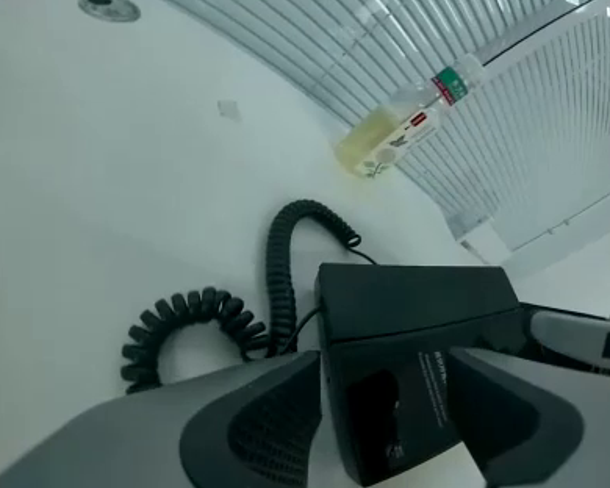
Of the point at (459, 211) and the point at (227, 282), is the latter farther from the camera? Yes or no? no
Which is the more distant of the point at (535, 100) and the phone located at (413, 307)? Farther: the point at (535, 100)
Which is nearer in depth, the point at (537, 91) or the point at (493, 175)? The point at (537, 91) is the nearer one.
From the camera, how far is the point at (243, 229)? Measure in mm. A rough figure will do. It's about 154 mm away.
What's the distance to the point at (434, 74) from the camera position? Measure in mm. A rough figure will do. About 318 mm.
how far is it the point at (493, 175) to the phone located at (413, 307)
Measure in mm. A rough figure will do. approx 639 mm
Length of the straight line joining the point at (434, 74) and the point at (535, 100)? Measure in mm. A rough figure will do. About 279 mm.
